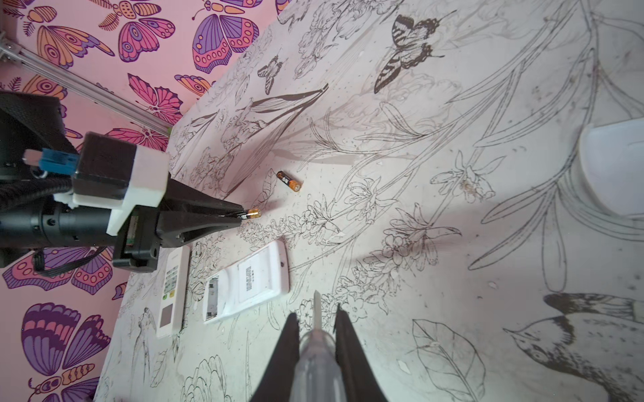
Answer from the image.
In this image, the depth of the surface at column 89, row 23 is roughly 53.0 centimeters.
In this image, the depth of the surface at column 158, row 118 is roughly 78.7 centimeters.
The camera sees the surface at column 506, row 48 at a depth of 17.1 centimeters.
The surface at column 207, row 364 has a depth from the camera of 28.5 centimeters.
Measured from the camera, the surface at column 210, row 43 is 56.9 centimeters away.
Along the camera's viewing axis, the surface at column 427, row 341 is 14.8 centimeters out.
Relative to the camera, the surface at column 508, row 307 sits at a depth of 12.9 centimeters.
